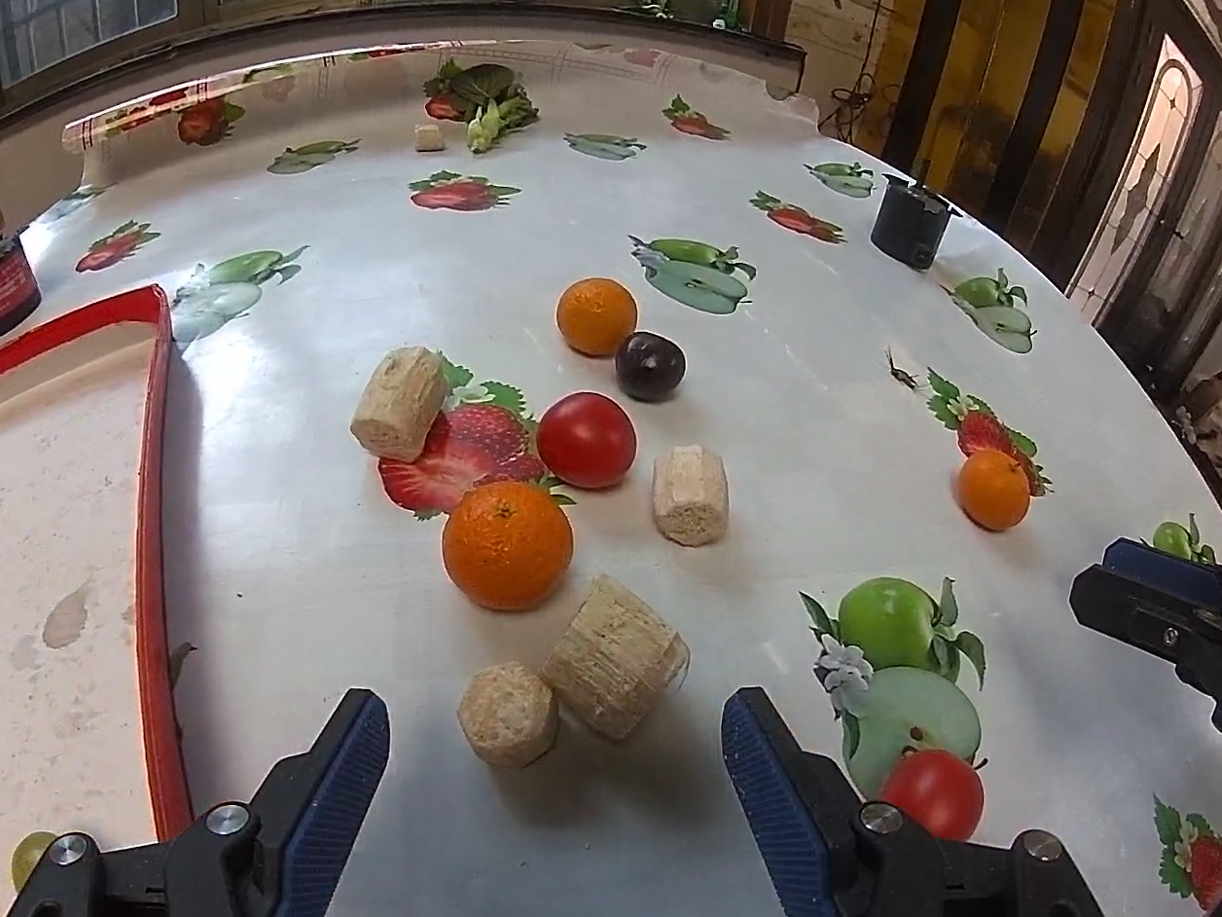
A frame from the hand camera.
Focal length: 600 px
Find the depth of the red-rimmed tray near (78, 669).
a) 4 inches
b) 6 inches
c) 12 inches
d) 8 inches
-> b
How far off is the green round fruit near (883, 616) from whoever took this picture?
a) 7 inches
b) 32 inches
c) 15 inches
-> a
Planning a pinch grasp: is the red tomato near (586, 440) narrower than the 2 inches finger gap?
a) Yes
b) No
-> a
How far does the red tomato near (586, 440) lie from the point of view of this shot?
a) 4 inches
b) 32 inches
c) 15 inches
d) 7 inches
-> d
